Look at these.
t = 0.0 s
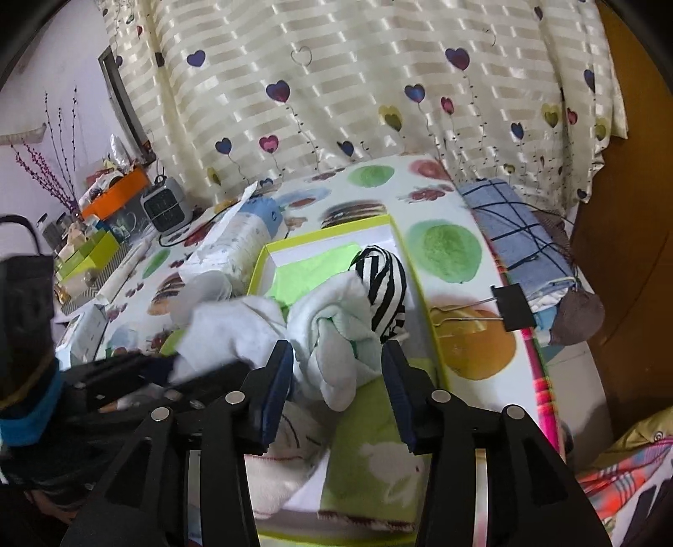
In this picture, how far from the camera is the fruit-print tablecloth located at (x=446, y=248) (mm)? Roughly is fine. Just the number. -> 257
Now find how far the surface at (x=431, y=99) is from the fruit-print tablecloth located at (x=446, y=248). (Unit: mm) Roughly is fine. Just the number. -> 440
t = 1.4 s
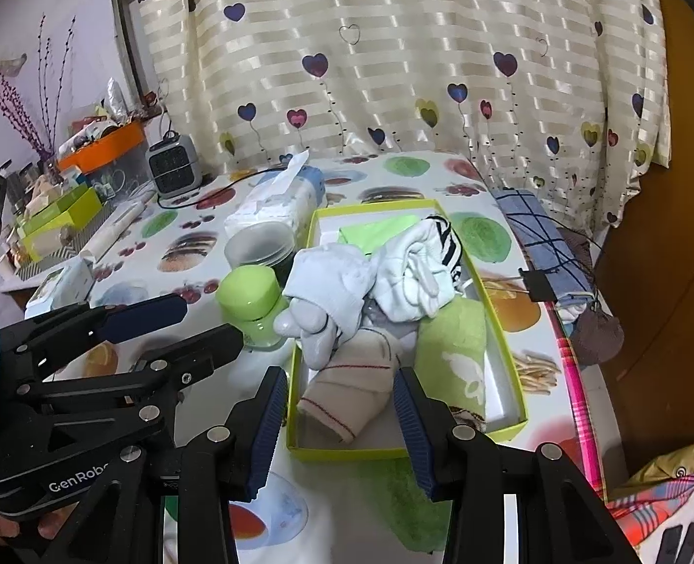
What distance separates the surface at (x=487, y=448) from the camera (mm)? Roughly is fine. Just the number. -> 67
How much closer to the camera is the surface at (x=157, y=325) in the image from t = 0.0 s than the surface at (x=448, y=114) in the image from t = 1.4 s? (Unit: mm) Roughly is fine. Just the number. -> 304
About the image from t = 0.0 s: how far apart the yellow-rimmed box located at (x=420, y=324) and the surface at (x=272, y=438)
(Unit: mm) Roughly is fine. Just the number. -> 144
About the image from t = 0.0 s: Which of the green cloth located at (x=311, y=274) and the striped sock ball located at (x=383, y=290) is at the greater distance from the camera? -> green cloth
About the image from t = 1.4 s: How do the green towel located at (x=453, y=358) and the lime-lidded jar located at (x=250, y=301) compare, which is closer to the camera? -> green towel
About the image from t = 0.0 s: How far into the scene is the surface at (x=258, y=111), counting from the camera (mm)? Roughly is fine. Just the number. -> 536
